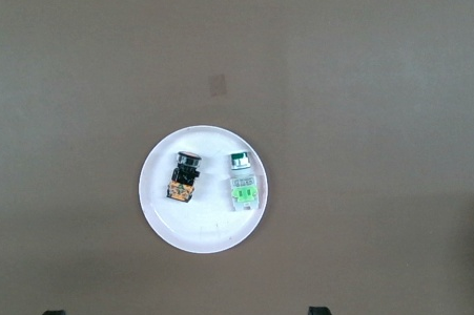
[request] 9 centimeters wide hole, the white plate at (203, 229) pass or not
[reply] no
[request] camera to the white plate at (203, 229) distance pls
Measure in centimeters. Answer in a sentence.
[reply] The white plate at (203, 229) appears at a camera distance of 60.3 centimeters.
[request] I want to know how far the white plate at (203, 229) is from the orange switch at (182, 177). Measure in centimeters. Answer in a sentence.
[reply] In the real scene, the white plate at (203, 229) and the orange switch at (182, 177) are separated by 8.7 centimeters, point to point.
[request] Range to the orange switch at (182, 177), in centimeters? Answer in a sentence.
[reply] From the lens, the orange switch at (182, 177) is about 57.3 centimeters away.
